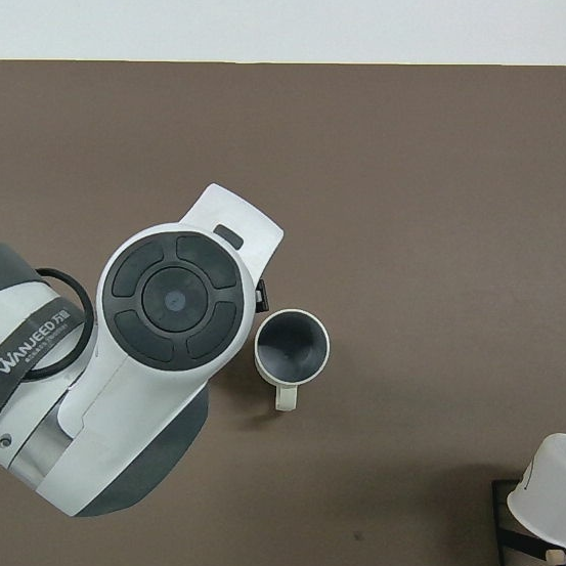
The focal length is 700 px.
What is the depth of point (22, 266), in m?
0.395
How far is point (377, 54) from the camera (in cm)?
90.4
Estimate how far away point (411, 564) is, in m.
0.832
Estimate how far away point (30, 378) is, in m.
0.363
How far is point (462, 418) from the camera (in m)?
0.848
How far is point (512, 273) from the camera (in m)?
0.872
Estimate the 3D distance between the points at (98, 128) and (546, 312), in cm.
60.0
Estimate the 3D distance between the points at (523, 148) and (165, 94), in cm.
45.8
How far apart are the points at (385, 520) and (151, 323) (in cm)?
59.0
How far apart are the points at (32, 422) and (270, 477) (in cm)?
51.2
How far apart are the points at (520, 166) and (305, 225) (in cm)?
28.1
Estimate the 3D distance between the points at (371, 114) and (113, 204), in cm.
34.6
